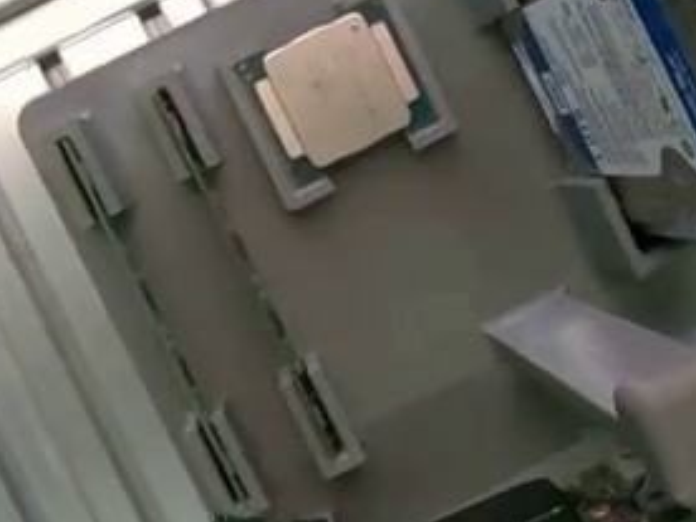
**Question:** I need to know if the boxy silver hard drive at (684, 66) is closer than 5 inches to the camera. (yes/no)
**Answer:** no

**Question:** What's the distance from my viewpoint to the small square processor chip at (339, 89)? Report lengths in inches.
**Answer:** Roughly 13.1 inches from the viewpoint.

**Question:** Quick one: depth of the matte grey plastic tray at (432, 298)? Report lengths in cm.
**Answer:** The camera is 35.8 centimetres from the matte grey plastic tray at (432, 298).

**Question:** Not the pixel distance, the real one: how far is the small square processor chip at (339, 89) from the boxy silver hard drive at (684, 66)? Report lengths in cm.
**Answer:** roughly 12.5 centimetres

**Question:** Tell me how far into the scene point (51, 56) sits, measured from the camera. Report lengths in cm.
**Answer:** Depth: 34.7 centimetres.

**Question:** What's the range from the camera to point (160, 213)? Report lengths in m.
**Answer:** Roughly 0.345 metres from the viewpoint.

